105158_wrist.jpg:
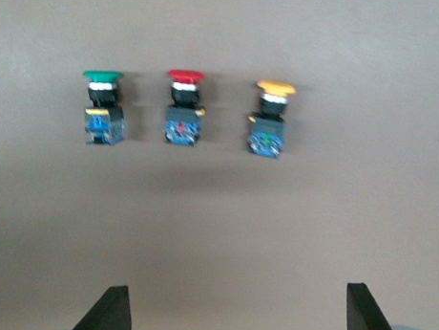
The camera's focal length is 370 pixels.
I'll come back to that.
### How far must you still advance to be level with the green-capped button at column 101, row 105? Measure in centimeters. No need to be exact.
24 centimeters.

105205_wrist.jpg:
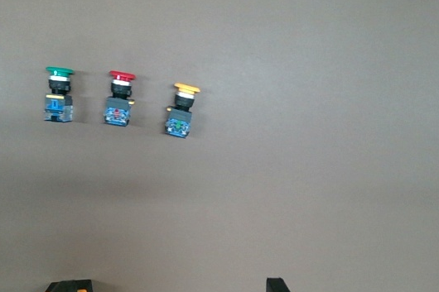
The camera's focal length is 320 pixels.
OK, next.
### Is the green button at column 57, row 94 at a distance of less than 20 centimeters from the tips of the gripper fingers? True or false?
False.

